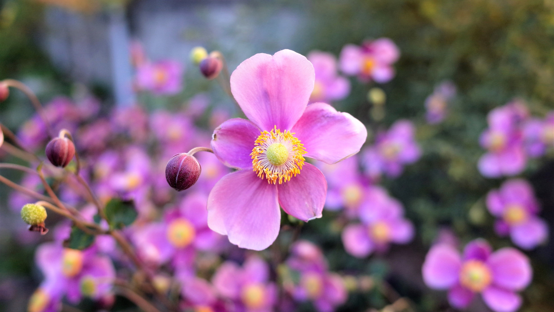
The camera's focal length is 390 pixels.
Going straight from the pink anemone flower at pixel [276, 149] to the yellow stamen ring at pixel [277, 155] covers 0.002 m.
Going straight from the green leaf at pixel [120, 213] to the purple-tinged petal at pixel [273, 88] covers 0.086 m.
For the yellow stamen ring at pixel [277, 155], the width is 0.018 m.
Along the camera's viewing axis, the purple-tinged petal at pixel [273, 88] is 0.127 m out.
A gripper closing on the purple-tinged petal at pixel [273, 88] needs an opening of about 0.026 m.
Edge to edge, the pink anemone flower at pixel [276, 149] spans 0.066 m.
